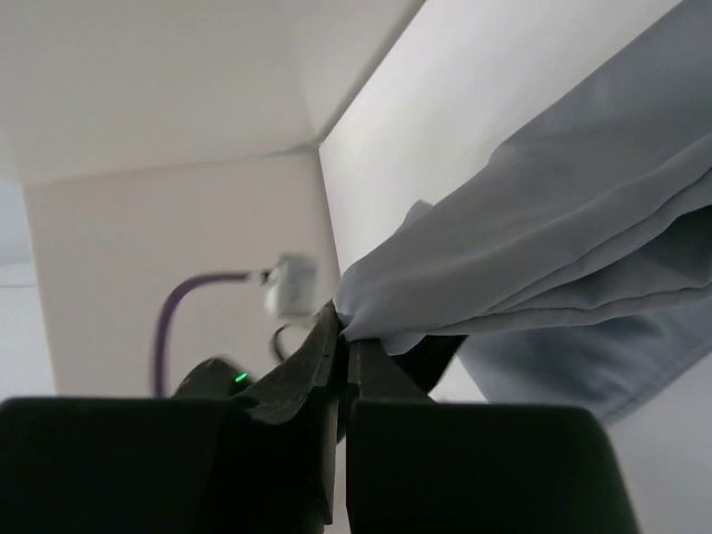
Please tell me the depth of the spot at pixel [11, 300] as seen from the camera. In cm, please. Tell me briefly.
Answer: The spot at pixel [11, 300] sits about 161.2 cm away.
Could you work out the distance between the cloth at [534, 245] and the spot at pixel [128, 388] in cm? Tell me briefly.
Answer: roughly 84.2 cm
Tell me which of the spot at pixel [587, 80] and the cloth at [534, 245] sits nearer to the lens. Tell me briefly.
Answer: Should be the cloth at [534, 245].
